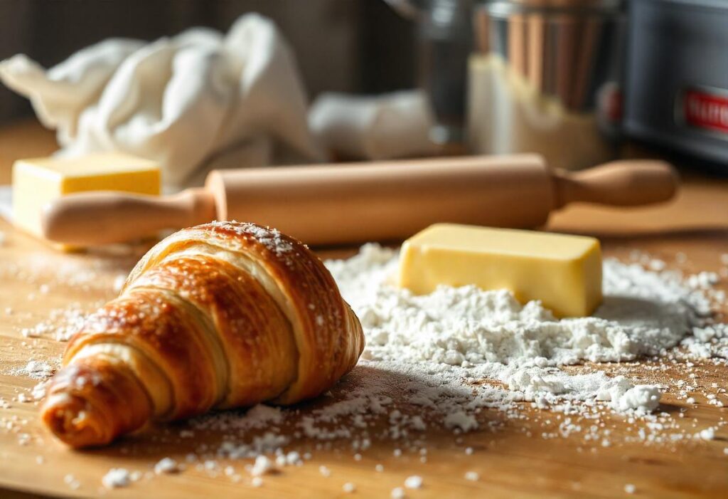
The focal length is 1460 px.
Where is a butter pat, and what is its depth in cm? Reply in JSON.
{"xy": [507, 264], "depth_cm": 79.0}
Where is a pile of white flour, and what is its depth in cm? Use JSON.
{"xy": [521, 332], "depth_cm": 74.8}
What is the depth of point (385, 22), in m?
1.448
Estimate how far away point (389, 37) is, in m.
1.454
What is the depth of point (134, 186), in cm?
92.7
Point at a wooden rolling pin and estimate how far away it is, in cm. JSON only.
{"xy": [362, 198], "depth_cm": 92.5}
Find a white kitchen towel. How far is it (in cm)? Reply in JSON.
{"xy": [374, 125], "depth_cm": 114.3}
